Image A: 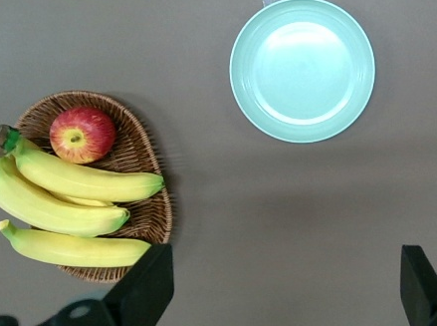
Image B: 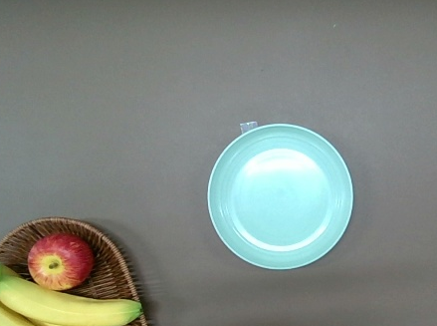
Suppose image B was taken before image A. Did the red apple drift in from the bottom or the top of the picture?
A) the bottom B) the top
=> A) the bottom
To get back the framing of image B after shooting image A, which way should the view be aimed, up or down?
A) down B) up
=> B) up
